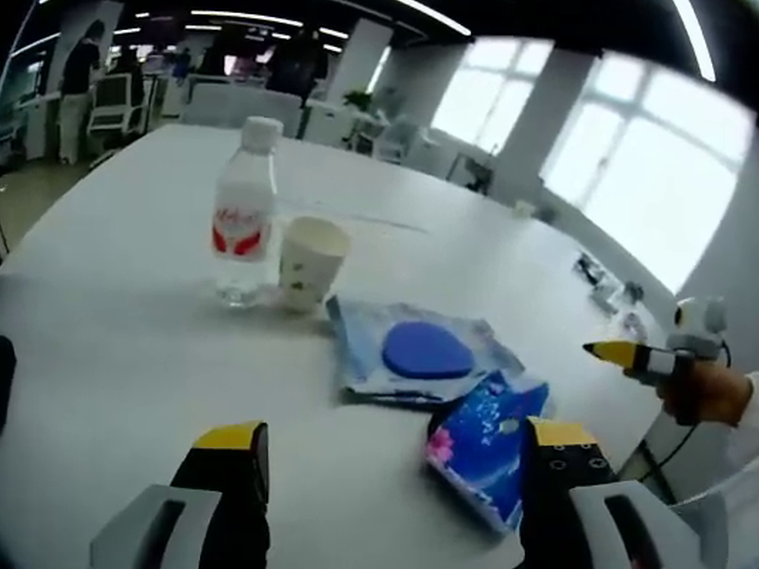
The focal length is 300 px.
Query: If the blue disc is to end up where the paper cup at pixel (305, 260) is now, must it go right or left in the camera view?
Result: left
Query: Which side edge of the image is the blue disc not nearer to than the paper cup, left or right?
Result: left
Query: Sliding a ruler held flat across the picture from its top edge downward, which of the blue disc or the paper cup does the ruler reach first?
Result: the paper cup
